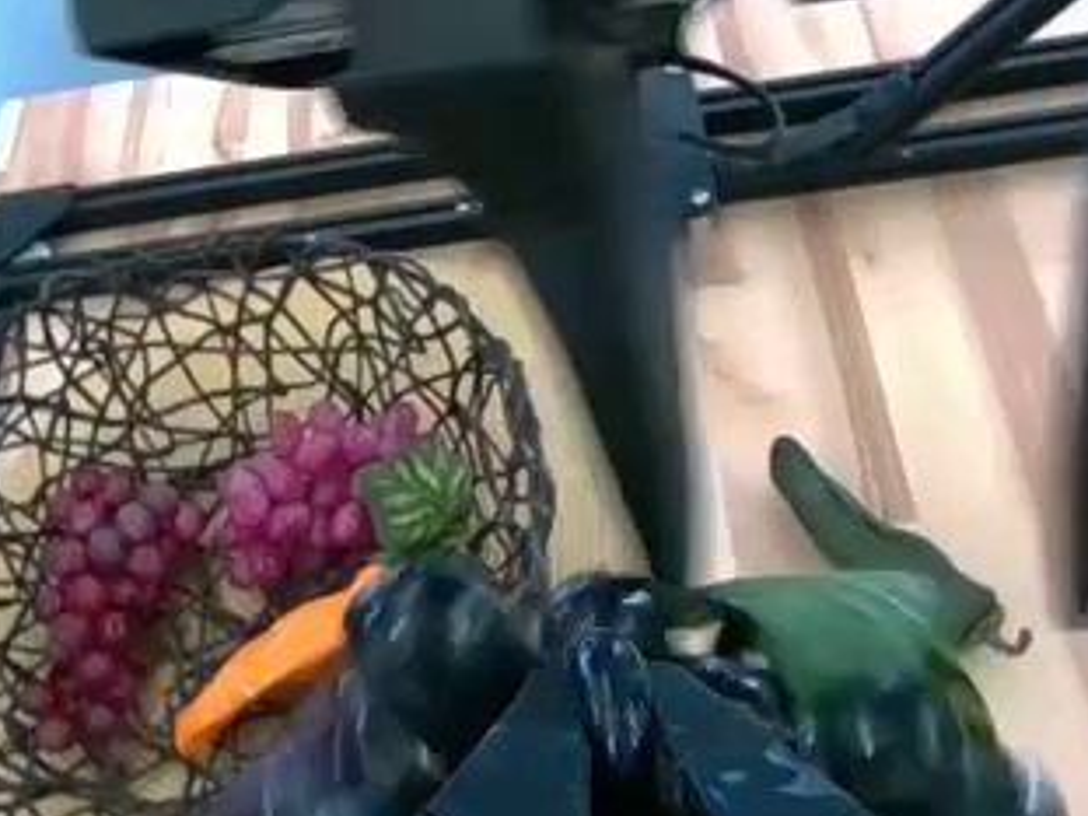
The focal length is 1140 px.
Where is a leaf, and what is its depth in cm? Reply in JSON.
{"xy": [418, 485], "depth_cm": 50.8}
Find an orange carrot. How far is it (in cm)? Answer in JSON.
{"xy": [285, 656], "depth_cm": 49.9}
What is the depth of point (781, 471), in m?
0.532
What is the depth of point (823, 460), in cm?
55.4
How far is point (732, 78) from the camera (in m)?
0.656
